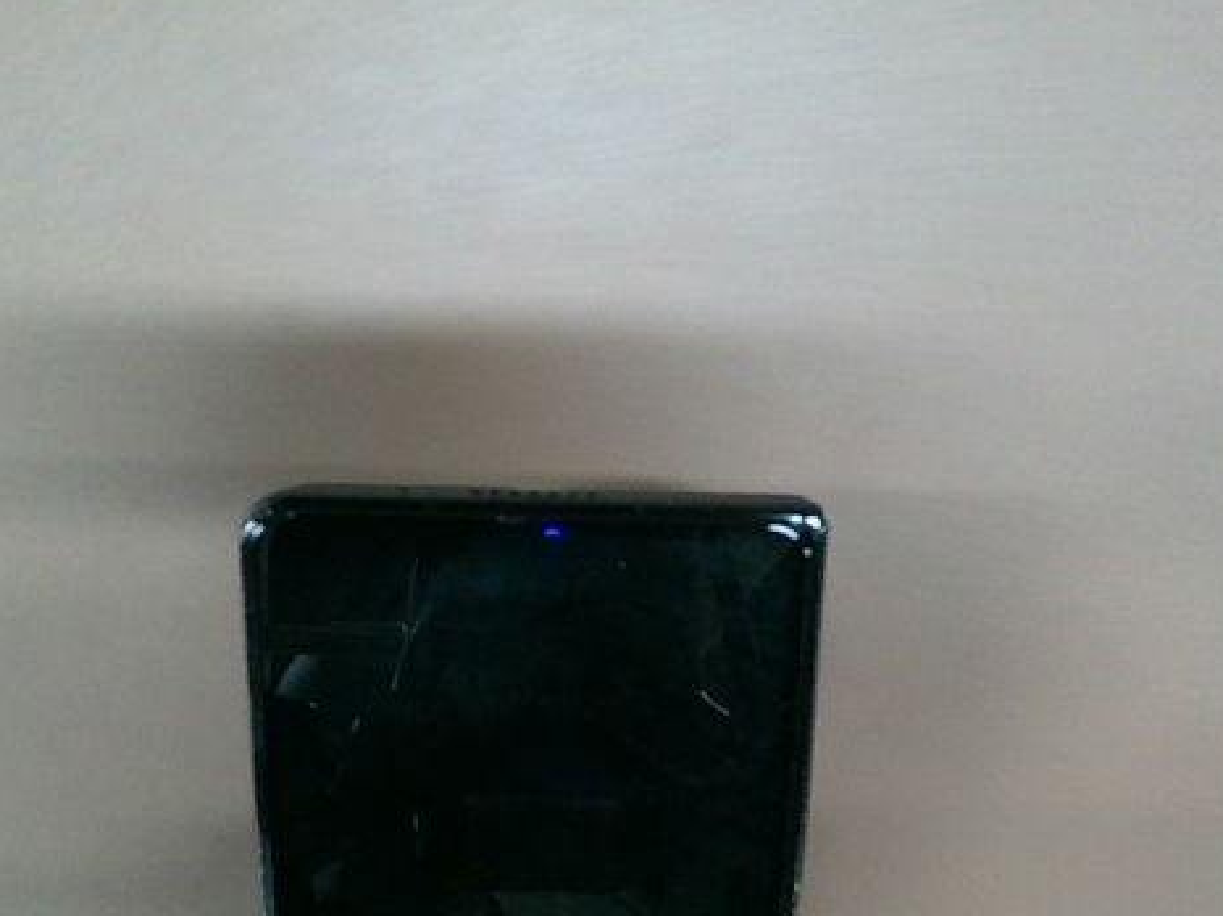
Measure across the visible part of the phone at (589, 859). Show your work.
Actual size ≈ 6.9 cm
Edge pixels: (264, 859), (798, 859)
Size in pixels = 798 - 264 = 534 px
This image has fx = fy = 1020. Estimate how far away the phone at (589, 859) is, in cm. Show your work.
Depth = focal length × actual size / size in pixels = 1020 × 6.9 / 534 = 13.2 cm
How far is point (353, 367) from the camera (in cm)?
15.7
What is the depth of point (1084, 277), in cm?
15.8
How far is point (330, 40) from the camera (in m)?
0.142
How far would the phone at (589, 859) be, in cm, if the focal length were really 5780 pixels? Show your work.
Depth = focal length × actual size / size in pixels = 5780 × 6.9 / 534 = 74.7 cm
